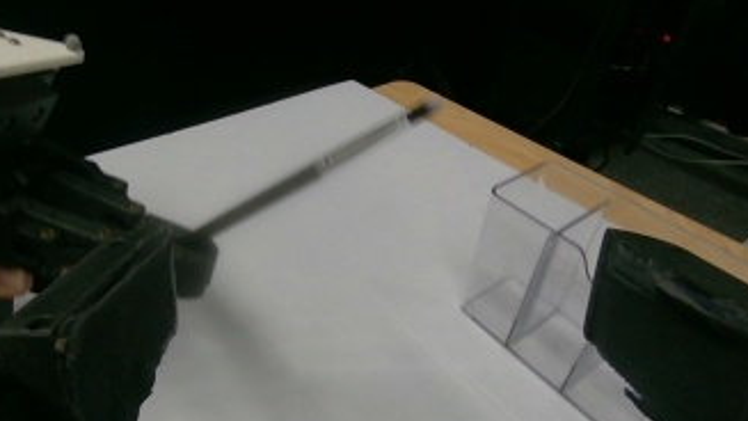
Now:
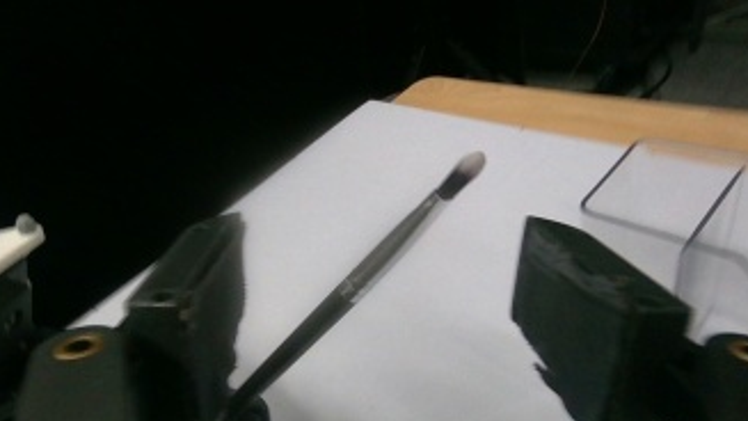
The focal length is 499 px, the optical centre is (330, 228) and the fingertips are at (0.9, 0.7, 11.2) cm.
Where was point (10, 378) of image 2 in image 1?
[14, 158]
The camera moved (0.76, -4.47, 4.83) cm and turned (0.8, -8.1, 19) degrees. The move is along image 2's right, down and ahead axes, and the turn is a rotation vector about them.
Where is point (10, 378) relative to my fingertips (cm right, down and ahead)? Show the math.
In image 1: (14, 158)
Lens distortion: small
Without the rotation = (14, 158) rotated by (-0.8, 8.1, -19) degrees = (100, 258)
Disparity in y = 258 − 378 = -120 px
Pixels from centre = 258 − 228 = 30 px
Depth = (focal length × move down − pixels from centre × move ahead) ÷ disparity = (499 × (-4.47) − 30 × 4.83) ÷ (-120) = (-2230.53 − 144.9) ÷ (-120) = -2375.43 ÷ (-120) = 19.8 cm
Right of the camera ≈ -12.9 cm
Down from the camera ≈ 6.0 cm
Offset = (right, down, depth) − fingertips = (-12.9, 6.0, 19.8) − (0.9, 0.7, 11.2) = (-13.8, 5.3, 8.6) cm
Would the fingertips close on that exact spot? no
